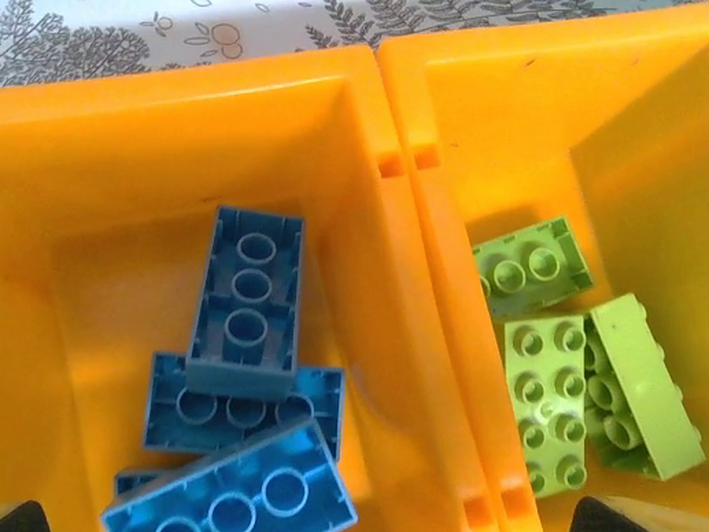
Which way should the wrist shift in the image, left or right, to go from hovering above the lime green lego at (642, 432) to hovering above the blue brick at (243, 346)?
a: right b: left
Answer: b
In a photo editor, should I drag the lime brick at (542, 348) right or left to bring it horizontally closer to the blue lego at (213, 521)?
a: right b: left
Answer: b
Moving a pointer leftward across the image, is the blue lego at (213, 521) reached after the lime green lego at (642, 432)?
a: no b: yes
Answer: b
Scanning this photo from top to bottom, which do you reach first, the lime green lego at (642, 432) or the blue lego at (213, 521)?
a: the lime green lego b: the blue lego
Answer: a
